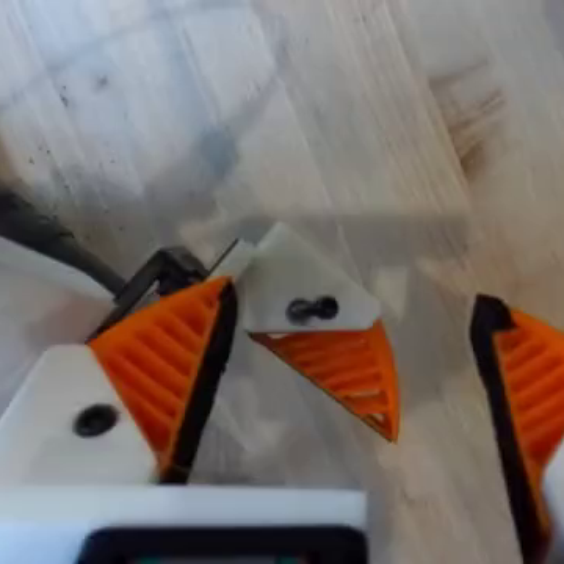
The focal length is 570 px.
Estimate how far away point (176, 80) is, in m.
0.374
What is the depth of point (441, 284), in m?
0.397
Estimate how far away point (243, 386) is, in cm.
39.3
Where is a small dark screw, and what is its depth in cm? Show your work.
Pixel: (323, 307)
Edge pixels: (287, 311), (337, 308)
Size in the image = sqrt((337 - 287)^2 + (311 - 308)^2) = 50 px
True size: about 1.9 cm
Depth = focal length * true size / size in the image = 570 * 1.9 / 50 = 21.7 cm
